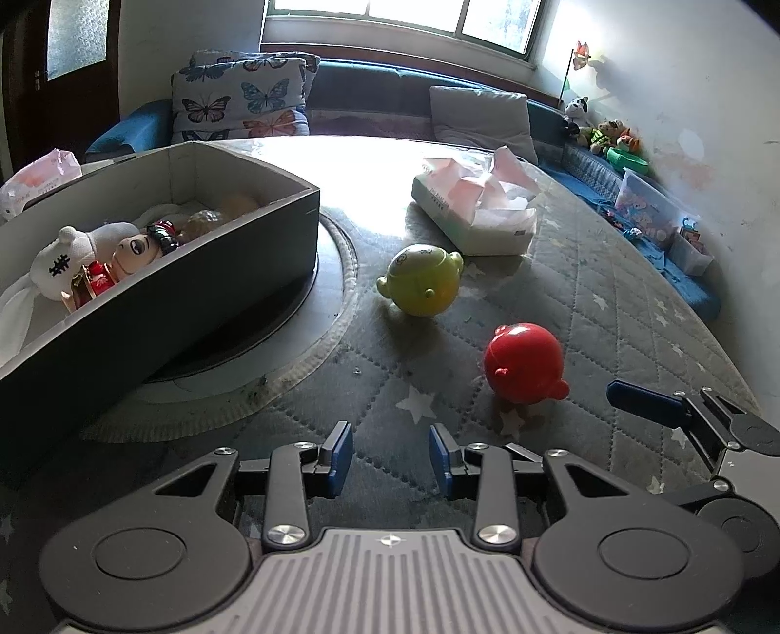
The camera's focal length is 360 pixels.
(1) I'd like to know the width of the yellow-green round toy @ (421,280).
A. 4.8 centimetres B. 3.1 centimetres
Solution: A
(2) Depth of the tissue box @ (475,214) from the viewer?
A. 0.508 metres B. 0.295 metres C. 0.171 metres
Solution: B
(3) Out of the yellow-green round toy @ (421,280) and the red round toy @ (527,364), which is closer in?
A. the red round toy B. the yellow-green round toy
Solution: A
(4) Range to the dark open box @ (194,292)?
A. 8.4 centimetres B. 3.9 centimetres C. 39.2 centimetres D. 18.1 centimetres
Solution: D
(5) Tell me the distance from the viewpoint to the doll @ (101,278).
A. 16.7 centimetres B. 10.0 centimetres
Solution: A
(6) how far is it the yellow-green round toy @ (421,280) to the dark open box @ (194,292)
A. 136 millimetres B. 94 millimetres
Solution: A
